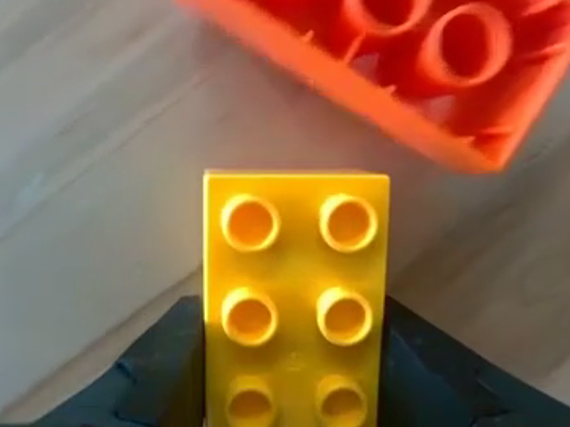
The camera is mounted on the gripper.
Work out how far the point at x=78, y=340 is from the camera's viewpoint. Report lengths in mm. 108 millimeters from the camera.
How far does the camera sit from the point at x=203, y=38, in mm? I'd estimate 105 millimeters.
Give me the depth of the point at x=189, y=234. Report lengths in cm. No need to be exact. Approximately 11 centimeters.
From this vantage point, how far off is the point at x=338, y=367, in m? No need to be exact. Looks like 0.09 meters.
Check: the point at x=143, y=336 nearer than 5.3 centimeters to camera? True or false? False.
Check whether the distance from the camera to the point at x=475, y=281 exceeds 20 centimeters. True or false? False.
